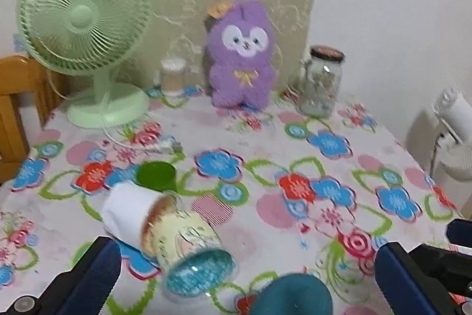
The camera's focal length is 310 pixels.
- Does the right side of the frame lie nearer to the dark lid than the left side does?
= yes
- Suppose you skip the purple plush toy except when it is farther from the camera than the pale green desk fan. Do you skip the purple plush toy?
= no
- Using a heat-style depth colormap where near is light and far is dark, would the pale green desk fan or the dark lid be the lighter patch? Answer the pale green desk fan or the dark lid.
= the pale green desk fan
- Which way would a fan aimed from the purple plush toy at the pale green desk fan push the air, left or right as seen by the camera?
= left
- Suppose the pale green desk fan and the purple plush toy switched positions. On which side of the purple plush toy would the pale green desk fan then be, right or left?
= right
